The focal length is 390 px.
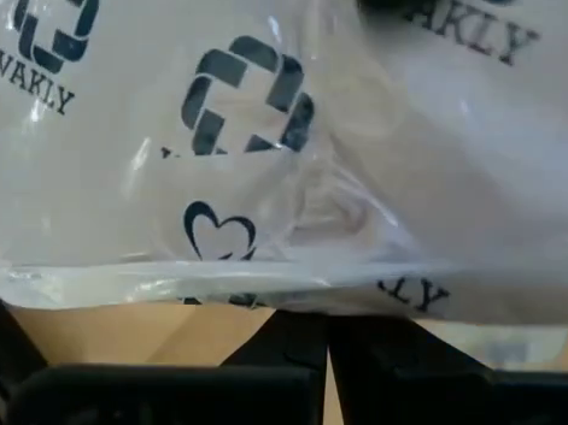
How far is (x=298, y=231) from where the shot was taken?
74 millimetres

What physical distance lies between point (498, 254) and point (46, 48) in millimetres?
99

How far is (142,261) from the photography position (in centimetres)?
8.1

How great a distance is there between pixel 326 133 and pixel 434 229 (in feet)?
0.082

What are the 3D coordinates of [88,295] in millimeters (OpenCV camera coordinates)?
(-41, 18, 81)

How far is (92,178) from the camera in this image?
0.084 m

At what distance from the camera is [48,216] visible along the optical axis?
0.087 m

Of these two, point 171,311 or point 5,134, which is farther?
point 171,311

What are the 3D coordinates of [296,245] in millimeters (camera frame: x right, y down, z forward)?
(2, 6, 74)

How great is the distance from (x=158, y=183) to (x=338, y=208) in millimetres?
36

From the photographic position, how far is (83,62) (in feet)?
0.269

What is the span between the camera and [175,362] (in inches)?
6.95

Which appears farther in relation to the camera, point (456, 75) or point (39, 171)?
point (39, 171)

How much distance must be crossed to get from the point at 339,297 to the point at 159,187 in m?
0.041

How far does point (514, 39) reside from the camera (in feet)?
0.204

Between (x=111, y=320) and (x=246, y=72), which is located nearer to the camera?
(x=246, y=72)

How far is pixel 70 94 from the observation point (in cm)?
8.4

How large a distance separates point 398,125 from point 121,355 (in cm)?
17.5

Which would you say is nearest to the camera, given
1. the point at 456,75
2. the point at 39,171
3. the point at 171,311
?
the point at 456,75

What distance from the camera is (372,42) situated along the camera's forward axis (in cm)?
6.8

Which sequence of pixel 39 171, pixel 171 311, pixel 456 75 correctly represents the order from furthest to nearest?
pixel 171 311 > pixel 39 171 > pixel 456 75

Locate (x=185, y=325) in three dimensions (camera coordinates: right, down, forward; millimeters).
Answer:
(-44, 51, 174)

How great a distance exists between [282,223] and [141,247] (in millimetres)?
31
